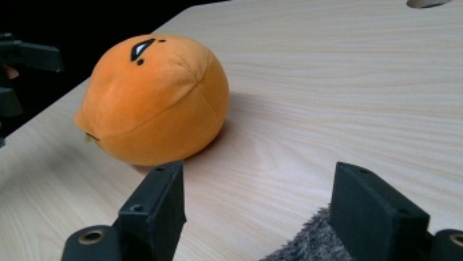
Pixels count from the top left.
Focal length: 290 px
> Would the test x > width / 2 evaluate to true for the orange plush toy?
No
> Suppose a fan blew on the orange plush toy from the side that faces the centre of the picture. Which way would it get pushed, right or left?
Left
